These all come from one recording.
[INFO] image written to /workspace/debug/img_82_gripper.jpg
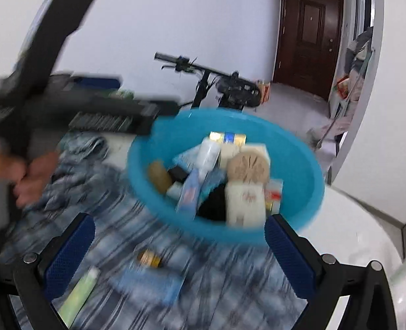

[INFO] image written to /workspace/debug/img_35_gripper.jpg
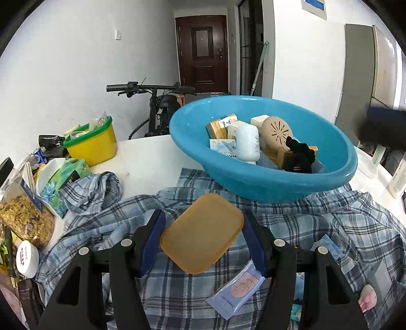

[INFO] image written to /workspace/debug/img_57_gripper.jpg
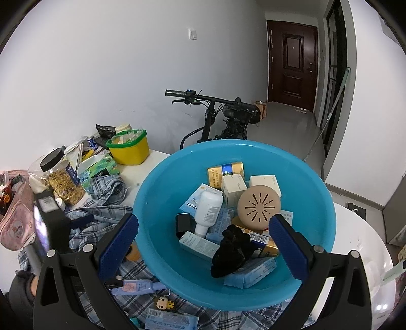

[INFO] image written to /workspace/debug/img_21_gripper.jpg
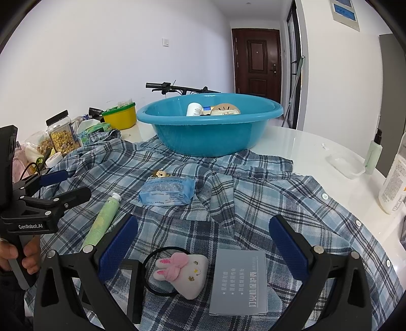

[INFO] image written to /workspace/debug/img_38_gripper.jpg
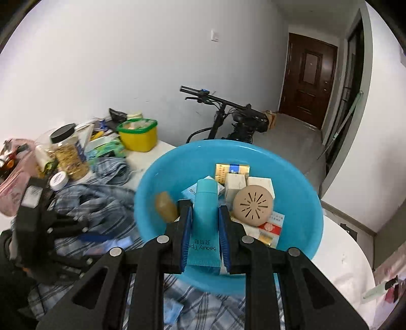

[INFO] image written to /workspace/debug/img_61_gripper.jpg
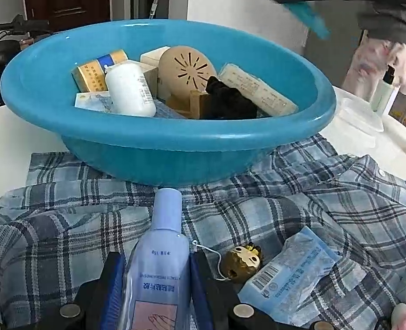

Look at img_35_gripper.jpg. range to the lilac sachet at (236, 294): 124 millimeters.
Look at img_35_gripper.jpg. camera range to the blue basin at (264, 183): 131 millimeters.
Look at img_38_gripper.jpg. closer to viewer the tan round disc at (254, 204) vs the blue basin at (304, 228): The blue basin.
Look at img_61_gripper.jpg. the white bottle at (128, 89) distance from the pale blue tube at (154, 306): 200 millimeters.
